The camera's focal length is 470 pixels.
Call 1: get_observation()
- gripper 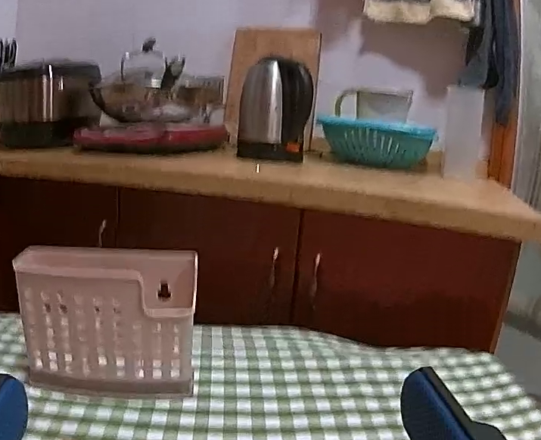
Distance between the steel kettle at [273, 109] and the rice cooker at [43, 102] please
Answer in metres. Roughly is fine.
roughly 0.59 metres
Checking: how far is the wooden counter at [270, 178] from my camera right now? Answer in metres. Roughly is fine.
roughly 0.77 metres
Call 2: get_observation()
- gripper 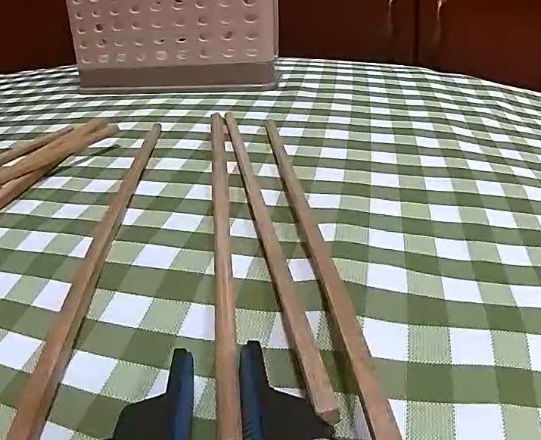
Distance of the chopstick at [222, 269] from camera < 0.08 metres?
no
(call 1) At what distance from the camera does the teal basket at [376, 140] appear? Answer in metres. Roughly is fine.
roughly 0.99 metres
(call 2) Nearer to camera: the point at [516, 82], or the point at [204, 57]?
the point at [204, 57]
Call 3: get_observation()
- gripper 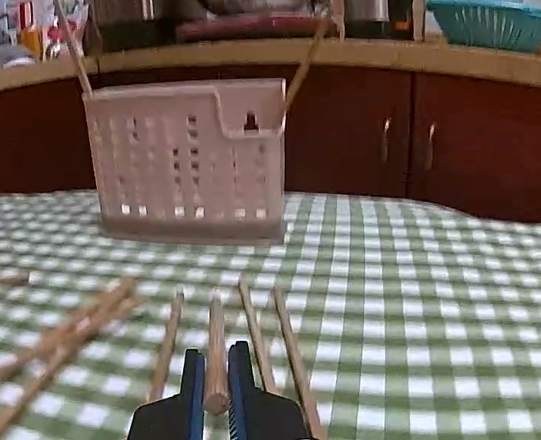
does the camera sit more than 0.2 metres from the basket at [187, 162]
yes
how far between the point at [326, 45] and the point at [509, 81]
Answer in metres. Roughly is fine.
roughly 0.29 metres
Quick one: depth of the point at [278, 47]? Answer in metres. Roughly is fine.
roughly 0.75 metres
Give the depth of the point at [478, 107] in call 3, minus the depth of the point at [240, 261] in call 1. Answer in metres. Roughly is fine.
-0.20 metres
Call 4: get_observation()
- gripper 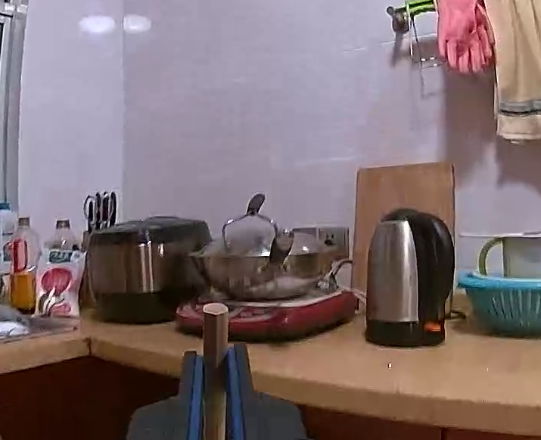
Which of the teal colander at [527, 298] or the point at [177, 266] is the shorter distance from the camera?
the teal colander at [527, 298]
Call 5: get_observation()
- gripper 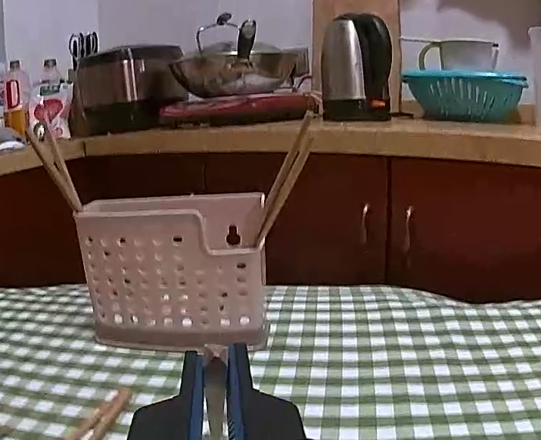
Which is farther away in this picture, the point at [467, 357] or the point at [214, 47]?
the point at [214, 47]
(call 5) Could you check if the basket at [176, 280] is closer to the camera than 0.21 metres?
no
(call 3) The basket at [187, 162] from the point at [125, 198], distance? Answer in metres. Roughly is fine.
roughly 0.08 metres
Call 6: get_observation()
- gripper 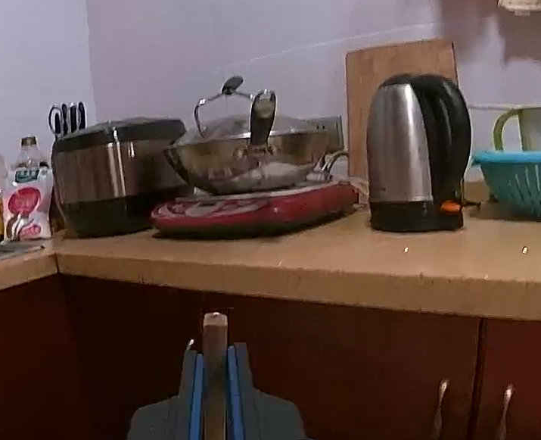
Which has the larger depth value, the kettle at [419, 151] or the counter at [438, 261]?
the kettle
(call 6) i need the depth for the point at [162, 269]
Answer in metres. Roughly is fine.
roughly 0.64 metres
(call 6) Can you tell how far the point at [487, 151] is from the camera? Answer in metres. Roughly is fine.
roughly 0.69 metres
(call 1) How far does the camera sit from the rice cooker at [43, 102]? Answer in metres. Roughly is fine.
roughly 1.05 metres
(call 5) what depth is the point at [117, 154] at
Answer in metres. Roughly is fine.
roughly 1.00 metres
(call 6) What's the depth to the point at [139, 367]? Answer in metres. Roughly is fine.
roughly 0.72 metres
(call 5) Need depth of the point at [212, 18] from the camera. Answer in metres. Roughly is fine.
roughly 1.44 metres
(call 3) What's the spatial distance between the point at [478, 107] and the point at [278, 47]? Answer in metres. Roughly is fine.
roughly 0.34 metres
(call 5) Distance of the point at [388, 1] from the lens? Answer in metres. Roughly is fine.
roughly 1.13 metres
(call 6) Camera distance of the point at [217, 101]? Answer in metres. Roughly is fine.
roughly 0.75 metres
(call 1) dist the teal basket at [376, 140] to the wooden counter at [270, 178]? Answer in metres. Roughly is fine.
roughly 0.33 metres
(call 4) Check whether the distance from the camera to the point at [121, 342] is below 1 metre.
yes
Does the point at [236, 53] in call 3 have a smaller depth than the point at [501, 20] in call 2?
no
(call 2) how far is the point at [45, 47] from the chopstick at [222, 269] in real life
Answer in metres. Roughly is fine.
roughly 0.92 metres
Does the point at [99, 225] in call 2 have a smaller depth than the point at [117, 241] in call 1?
yes
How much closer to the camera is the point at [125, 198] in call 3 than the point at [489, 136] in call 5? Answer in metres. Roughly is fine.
0.18 metres
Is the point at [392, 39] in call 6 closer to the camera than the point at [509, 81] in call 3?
no
